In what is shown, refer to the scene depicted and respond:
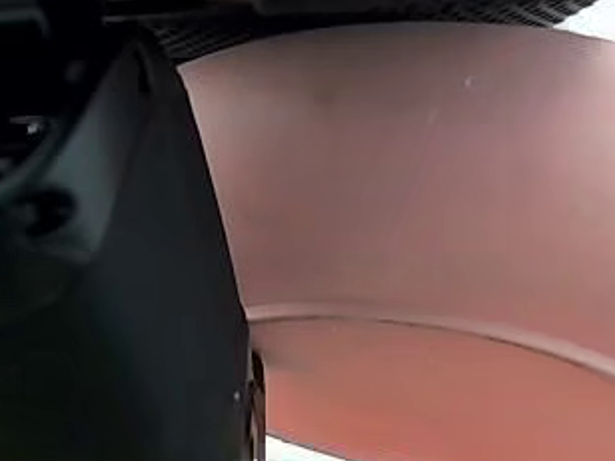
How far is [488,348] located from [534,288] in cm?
3.5

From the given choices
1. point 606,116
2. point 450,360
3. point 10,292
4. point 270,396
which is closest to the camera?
point 10,292

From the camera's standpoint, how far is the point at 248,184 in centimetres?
8.0

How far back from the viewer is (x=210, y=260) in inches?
2.61

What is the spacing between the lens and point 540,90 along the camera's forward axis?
0.074 meters

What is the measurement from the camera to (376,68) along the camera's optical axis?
2.99 inches

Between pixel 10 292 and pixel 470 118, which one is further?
pixel 470 118

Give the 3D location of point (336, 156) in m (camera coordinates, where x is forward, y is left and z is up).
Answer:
(0.078, -0.004, 0.009)

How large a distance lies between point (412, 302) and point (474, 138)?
0.023 m

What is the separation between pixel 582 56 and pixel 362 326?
0.218ft

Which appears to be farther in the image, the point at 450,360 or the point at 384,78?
the point at 450,360

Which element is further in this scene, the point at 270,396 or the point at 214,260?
the point at 270,396

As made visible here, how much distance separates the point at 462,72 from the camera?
2.94 inches

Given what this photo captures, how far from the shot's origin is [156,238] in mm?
57

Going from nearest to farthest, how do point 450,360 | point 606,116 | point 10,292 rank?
point 10,292 < point 606,116 < point 450,360

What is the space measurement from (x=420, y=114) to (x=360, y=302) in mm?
26

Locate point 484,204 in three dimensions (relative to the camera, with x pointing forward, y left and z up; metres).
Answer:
(0.077, -0.023, 0.003)

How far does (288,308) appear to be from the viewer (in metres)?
0.084

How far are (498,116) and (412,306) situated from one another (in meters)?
0.027

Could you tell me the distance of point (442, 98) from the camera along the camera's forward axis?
2.98 inches

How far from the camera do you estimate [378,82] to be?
7.6 cm

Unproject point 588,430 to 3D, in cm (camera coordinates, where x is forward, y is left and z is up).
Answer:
(12.3, -5.8, -4.1)

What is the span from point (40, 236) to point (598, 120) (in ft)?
0.211
